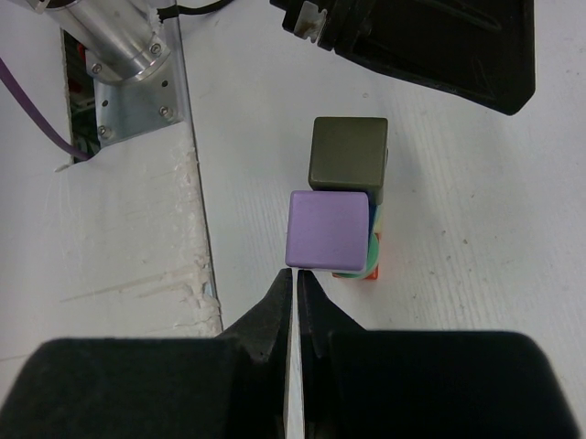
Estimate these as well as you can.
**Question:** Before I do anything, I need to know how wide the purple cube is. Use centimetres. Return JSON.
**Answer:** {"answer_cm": 3.0}

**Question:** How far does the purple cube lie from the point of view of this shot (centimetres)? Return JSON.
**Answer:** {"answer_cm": 13.5}

